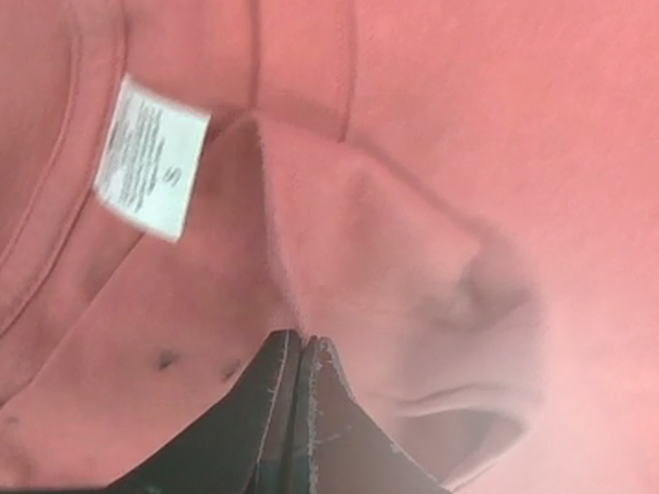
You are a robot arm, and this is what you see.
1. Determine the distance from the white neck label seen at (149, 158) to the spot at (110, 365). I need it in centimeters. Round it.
5 cm
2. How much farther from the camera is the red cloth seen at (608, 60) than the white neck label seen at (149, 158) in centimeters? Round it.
3 cm
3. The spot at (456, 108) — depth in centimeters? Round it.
17 cm
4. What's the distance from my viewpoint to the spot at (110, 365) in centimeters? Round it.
17 cm
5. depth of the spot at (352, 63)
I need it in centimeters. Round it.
17 cm
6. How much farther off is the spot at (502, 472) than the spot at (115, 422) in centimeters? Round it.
3 cm
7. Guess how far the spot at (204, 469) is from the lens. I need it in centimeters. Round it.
8 cm
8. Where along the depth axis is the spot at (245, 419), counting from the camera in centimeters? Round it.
10 cm
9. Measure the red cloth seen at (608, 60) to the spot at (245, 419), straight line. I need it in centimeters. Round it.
13 cm
